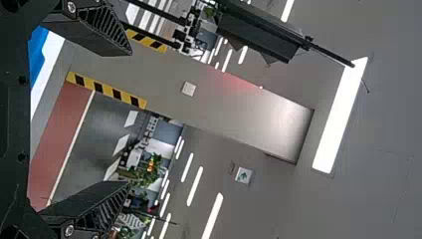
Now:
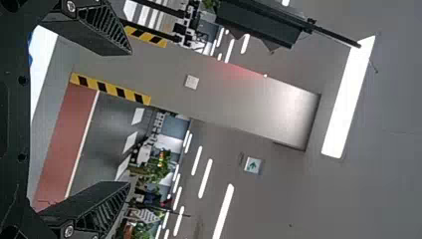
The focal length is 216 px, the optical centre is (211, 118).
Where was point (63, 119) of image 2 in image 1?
[55, 117]
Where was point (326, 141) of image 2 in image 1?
[318, 156]
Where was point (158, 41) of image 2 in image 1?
[158, 46]
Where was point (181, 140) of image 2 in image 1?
[173, 146]
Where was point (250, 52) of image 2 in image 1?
[246, 63]
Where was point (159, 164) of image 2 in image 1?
[149, 169]
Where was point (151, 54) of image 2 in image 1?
[151, 58]
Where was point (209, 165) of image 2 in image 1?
[199, 173]
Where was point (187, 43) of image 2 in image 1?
[186, 50]
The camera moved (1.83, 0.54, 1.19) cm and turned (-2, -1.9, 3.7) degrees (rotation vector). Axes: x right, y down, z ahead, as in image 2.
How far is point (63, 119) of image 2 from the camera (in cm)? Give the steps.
In image 1: (55, 117)
Lens distortion: small
Corrected for the turn = (55, 117) rotated by (2, 1.9, -3.7) degrees = (66, 119)
Shift in x = 66 - 63 = 3 px, too small to triangulate
Depth ~ 260.5 cm
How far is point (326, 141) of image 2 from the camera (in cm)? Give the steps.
In image 1: (318, 156)
Lens distortion: small
Corrected for the turn = (318, 156) rotated by (2, 1.9, -3.7) degrees = (329, 142)
Shift in x = 329 - 326 = 3 px, too small to triangulate
Depth ~ 221.3 cm
